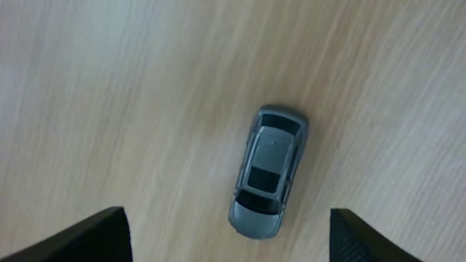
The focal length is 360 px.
| the car long side | 68 mm |
